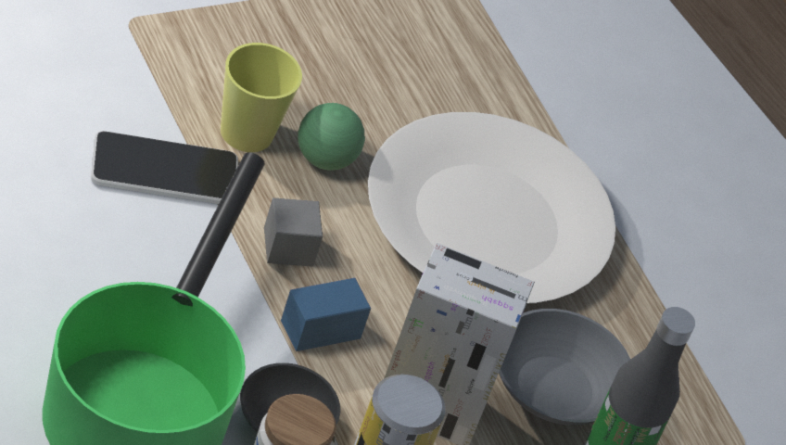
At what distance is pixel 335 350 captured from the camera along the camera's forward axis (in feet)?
8.812

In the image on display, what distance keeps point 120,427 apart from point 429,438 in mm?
271

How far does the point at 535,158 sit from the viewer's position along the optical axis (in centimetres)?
290.0

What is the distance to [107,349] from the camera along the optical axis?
261.6cm

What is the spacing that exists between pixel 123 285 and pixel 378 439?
270 millimetres

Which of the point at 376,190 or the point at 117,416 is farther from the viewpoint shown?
the point at 376,190

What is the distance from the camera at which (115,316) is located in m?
2.584

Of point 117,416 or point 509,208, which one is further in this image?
point 509,208

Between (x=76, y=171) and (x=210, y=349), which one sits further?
(x=76, y=171)

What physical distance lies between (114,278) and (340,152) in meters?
0.269

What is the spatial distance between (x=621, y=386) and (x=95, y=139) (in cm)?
59.5

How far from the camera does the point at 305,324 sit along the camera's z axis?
264.3cm

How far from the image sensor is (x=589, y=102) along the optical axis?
2.994 meters

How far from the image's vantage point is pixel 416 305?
8.316 feet

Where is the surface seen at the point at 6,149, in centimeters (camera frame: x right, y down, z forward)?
(-37.4, -7.0, 276.1)

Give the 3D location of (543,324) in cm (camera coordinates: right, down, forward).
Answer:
(14.4, 9.8, 273.4)

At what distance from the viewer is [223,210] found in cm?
261.9
